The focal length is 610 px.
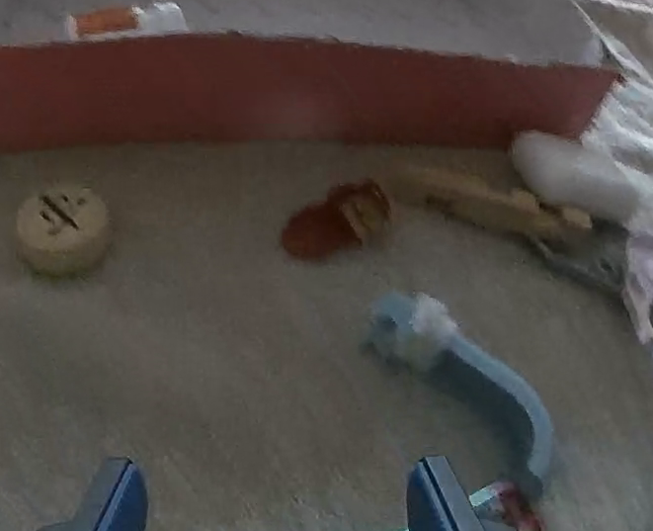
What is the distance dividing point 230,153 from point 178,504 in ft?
0.434

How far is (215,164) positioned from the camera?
22.1 cm

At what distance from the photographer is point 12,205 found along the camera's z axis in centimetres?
19.3

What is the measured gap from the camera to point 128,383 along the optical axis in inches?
6.39

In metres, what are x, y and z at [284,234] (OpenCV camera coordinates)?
(-0.014, -0.010, 0.199)

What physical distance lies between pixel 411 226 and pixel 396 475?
0.308 feet

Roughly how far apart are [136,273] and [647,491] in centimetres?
18.4

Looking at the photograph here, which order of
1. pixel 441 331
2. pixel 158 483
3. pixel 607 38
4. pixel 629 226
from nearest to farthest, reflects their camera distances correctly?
pixel 158 483
pixel 441 331
pixel 629 226
pixel 607 38

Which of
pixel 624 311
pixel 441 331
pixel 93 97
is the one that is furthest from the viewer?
pixel 624 311

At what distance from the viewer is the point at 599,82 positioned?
0.239 m

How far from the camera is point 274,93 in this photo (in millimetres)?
213

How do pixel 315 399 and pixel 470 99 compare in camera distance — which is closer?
pixel 315 399

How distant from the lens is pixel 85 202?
7.27 inches

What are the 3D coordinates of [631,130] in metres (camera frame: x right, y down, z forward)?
(0.173, -0.079, 0.307)

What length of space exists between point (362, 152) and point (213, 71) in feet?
0.228

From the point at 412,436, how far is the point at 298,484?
3.7 cm

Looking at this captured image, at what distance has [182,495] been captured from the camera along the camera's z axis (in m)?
0.146

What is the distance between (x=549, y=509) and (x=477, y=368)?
50mm

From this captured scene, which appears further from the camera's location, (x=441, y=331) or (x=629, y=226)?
(x=629, y=226)

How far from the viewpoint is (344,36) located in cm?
29.1

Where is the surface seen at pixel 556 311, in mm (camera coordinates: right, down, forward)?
(84, 16, 210)

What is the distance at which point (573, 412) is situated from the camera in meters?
0.186
